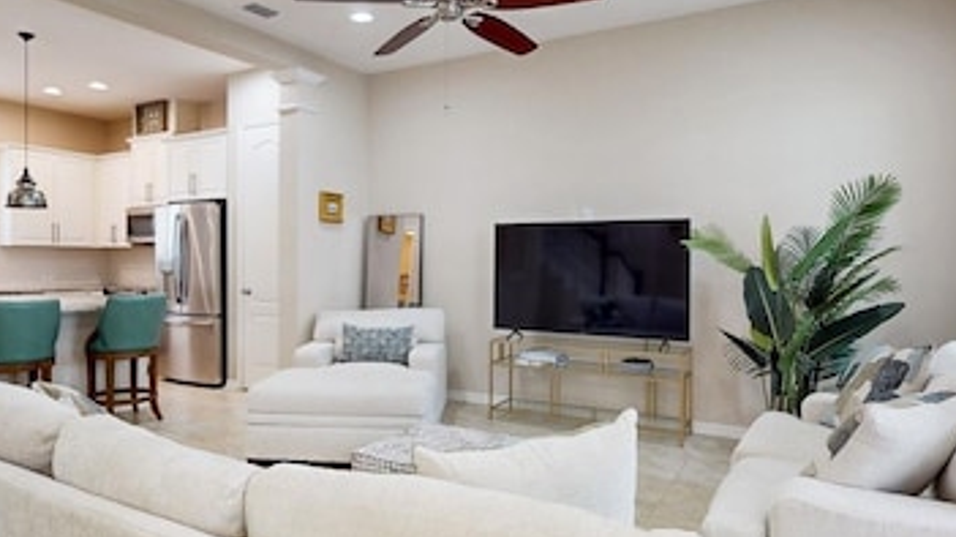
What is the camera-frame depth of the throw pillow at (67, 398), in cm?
218.2
